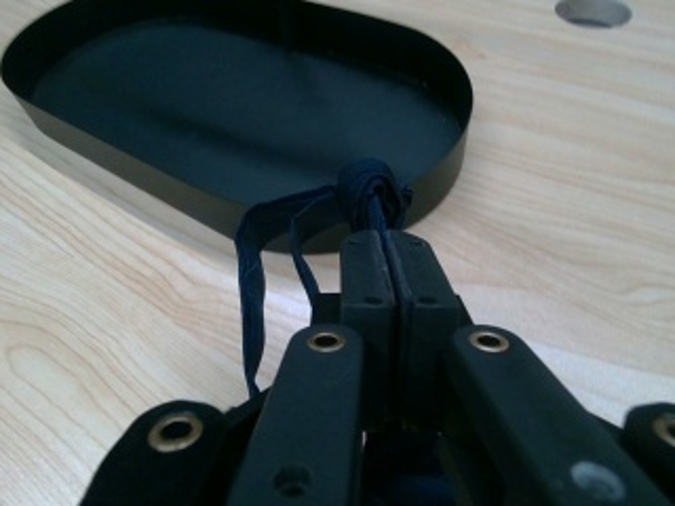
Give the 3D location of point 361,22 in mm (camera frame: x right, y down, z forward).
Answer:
(14, -136, 268)

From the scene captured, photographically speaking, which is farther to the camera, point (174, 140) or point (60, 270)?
point (174, 140)

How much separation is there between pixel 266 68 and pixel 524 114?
161mm

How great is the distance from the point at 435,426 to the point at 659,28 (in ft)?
1.110

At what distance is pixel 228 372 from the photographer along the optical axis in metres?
0.173

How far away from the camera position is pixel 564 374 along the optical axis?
6.35 inches

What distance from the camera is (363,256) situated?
3.95 inches

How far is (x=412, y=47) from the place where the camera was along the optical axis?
0.844ft

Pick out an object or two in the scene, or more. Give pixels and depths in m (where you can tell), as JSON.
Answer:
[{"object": "dark blue fabric cord", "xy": [372, 195]}, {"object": "tray", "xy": [216, 205], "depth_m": 0.193}]

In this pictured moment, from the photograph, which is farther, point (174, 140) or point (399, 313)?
point (174, 140)

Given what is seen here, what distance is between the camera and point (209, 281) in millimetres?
200

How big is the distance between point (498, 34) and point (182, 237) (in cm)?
24.5

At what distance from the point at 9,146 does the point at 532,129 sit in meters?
0.300

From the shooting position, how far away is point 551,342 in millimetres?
169

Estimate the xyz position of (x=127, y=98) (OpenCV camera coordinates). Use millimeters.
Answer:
(-132, -97, 288)

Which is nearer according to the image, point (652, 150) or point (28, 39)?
point (652, 150)

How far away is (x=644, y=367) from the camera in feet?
0.527

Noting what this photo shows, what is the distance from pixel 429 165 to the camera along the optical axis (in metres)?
0.228
